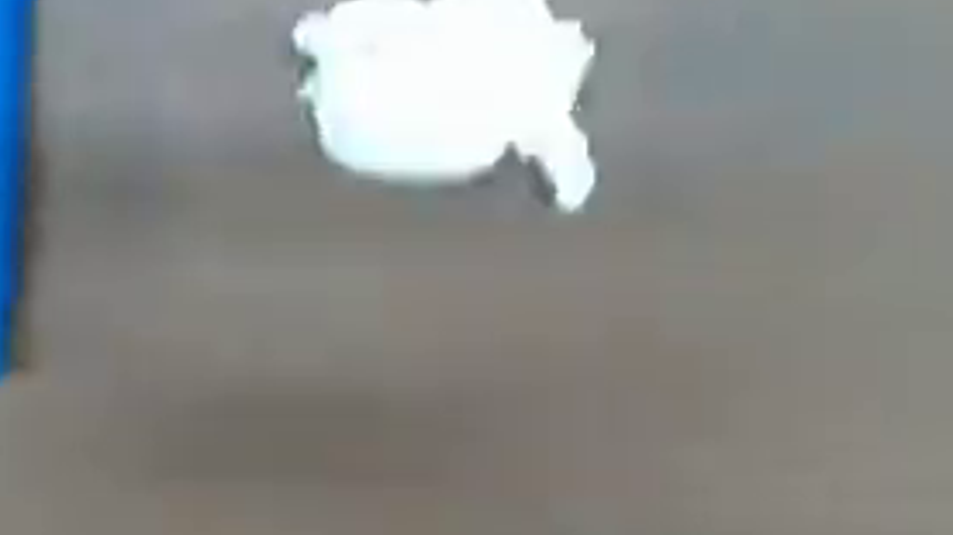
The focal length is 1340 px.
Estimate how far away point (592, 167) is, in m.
0.461
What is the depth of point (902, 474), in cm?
48.9
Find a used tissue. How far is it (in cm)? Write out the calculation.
Pixel: (443, 88)
Edges: (316, 130), (583, 76)
Span in pixels = sqrt((583 - 316)^2 + (130 - 76)^2) = 272 px
Actual span: about 9.2 cm
Depth = focal length * actual span / span in pixels = 1340 * 9.2 / 272 = 45.3 cm
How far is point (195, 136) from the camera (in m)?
0.461
